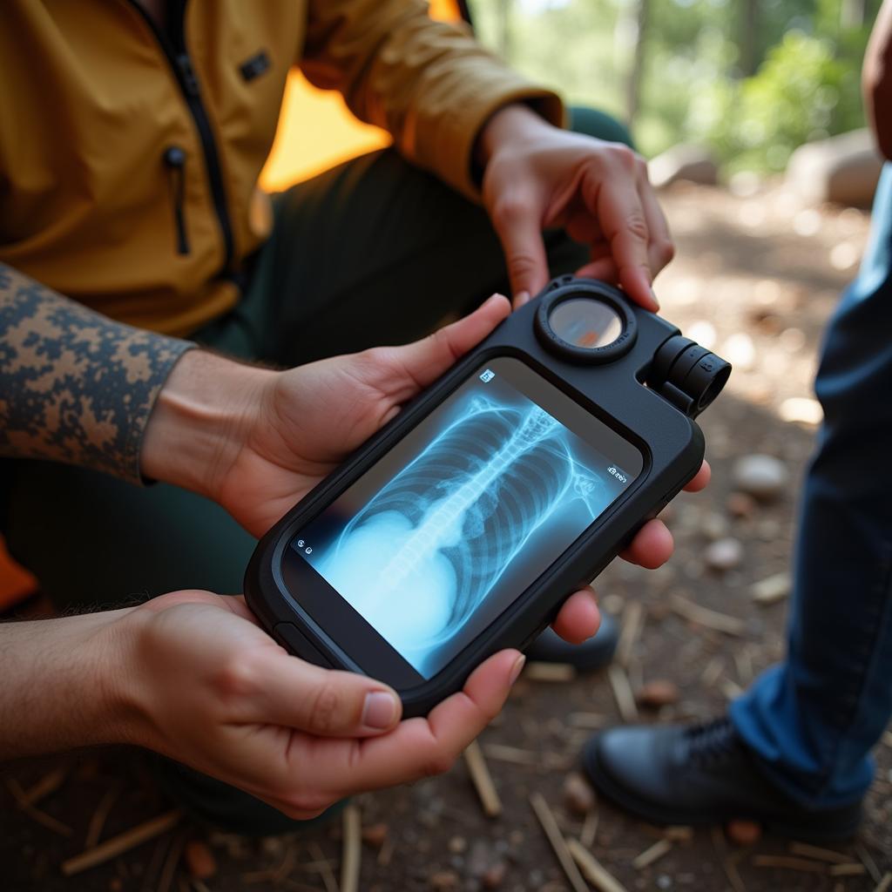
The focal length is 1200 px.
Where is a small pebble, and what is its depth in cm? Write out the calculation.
Location: (760, 476)
Edge pixels: (732, 470), (787, 482)
Size in the image = √((787 - 732)² + (482 - 470)²) = 56 px
True size ≈ 5.2 cm
Distance = focal length · true size / size in the image = 1200 · 5.2 / 56 = 111.4 cm
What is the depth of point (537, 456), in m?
0.67
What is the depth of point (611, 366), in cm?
68.1
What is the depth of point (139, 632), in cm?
59.9
